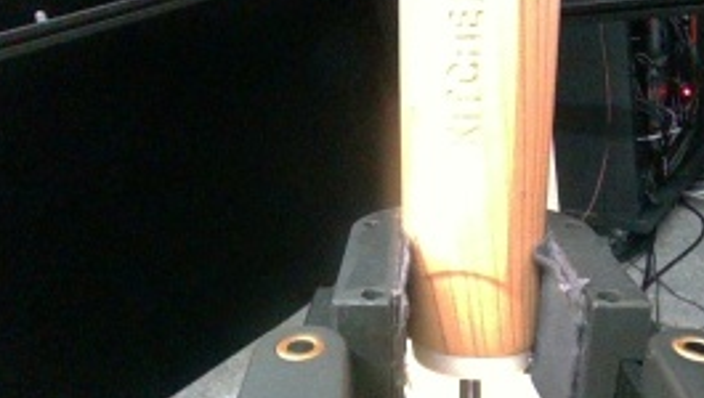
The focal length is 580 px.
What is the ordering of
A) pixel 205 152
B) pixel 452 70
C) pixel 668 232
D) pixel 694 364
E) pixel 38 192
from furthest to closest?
pixel 668 232, pixel 205 152, pixel 38 192, pixel 452 70, pixel 694 364

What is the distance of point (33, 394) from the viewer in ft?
3.68

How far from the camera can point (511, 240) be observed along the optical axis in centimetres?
9.0

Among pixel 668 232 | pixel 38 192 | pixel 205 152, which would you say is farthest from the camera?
pixel 668 232

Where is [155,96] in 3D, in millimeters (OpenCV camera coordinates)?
(-380, -198, 1183)

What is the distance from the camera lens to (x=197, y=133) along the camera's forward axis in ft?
4.12

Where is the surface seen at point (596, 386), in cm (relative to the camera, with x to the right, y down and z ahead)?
(3.3, 2.5, 7.3)

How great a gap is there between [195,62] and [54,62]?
0.854ft

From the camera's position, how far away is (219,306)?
1363 mm

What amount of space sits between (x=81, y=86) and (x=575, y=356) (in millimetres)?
1157

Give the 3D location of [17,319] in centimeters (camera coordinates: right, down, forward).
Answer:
(-60.0, 22.0, 108.8)

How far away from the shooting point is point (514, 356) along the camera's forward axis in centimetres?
9.1

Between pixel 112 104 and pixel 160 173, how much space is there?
0.529 ft

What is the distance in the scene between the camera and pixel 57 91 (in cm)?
106.6

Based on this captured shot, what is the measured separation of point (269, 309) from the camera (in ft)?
4.86

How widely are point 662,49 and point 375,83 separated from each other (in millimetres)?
973

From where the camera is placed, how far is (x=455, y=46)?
87 millimetres

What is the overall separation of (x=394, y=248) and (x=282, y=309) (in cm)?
147.0

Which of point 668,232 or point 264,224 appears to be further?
point 668,232

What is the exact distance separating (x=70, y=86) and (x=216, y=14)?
1.053ft

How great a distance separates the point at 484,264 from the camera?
0.09 meters

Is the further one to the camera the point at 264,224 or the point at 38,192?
the point at 264,224

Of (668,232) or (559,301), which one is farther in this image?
(668,232)
